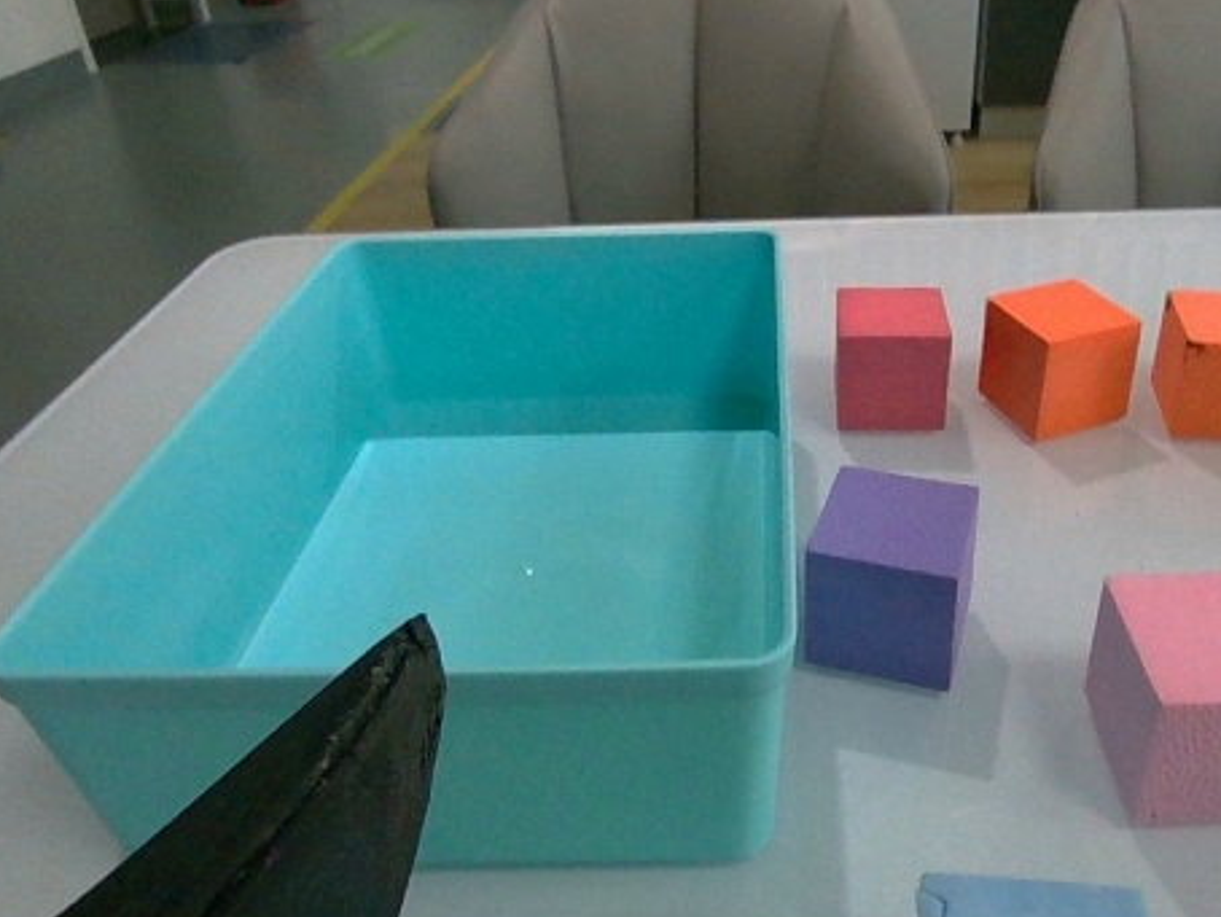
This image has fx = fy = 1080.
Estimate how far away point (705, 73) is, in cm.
102.7
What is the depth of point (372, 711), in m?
0.084
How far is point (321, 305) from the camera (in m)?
0.539
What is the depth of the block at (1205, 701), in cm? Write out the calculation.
True span ~ 8.3 cm
Edge pixels: (1202, 575), (1209, 822)
Span in pixels = sqrt((1209 - 1202)**2 + (822 - 575)**2) = 247 px
Depth = focal length * true span / span in pixels = 1080 * 8.3 / 247 = 36.3 cm
